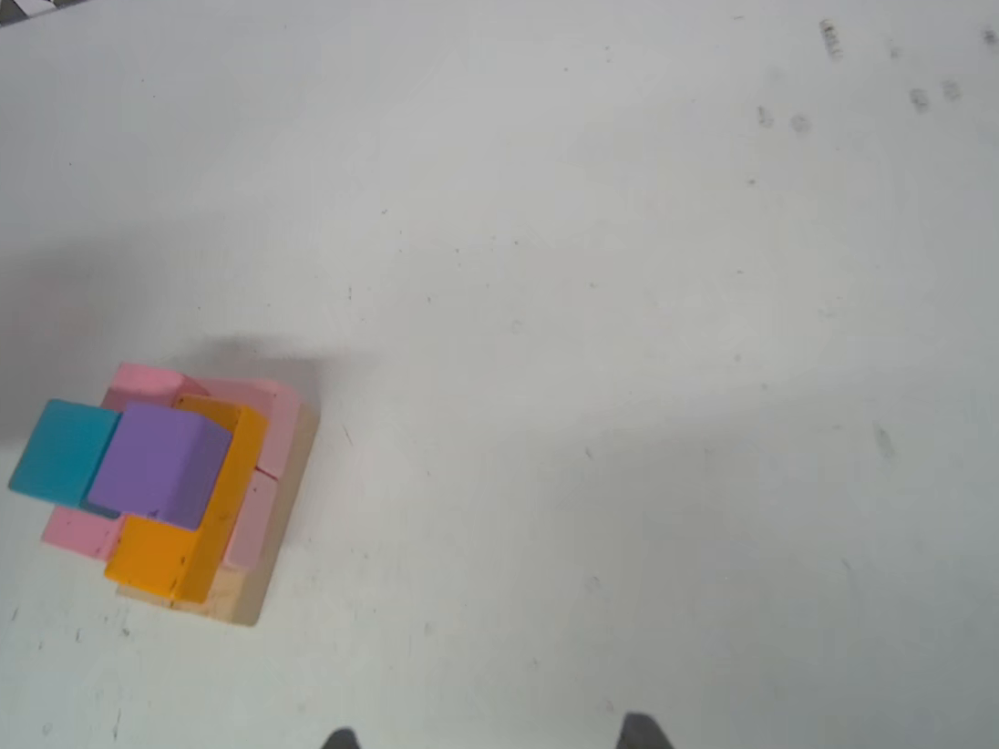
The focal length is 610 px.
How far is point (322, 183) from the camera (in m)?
0.273
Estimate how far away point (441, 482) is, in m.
0.207
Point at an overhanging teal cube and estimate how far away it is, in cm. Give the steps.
Position in the image: (64, 452)
Opposite edges: (60, 505), (83, 404)
Size in pixels = sqrt((83 - 60)^2 + (505 - 404)^2) = 104 px
Real size: about 3.0 cm
Distance = focal length * real size / size in pixels = 610 * 3.0 / 104 = 17.6 cm
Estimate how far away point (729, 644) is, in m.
0.170
